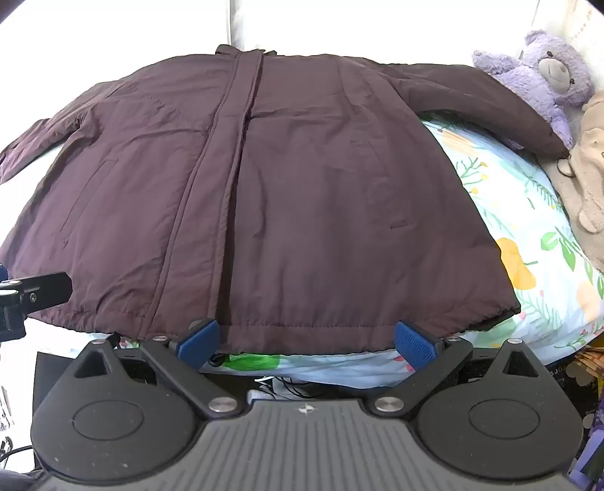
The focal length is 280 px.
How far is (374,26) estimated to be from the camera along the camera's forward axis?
21.15 inches

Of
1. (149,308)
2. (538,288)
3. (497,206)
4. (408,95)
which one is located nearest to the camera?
(149,308)

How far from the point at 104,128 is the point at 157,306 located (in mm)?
356

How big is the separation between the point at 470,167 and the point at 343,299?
1.072ft

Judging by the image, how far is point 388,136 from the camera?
33.5 centimetres

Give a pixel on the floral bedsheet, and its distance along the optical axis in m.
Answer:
(529, 246), 0.293 m

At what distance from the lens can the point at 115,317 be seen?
20.0 centimetres

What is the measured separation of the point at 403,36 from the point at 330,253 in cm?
69.7

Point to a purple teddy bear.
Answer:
[540,71]

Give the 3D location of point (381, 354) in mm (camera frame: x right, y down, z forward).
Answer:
(69, 86, 228)

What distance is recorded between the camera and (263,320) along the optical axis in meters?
0.215

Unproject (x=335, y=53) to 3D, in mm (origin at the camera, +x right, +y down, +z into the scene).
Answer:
(94, -547, 630)

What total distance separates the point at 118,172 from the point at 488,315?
0.439 meters

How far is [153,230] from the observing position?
24.7 centimetres

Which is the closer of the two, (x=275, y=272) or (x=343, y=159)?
(x=275, y=272)

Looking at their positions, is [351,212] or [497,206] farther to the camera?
[497,206]

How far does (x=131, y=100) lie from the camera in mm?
382

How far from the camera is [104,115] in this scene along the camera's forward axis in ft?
1.190

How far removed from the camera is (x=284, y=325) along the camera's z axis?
215mm
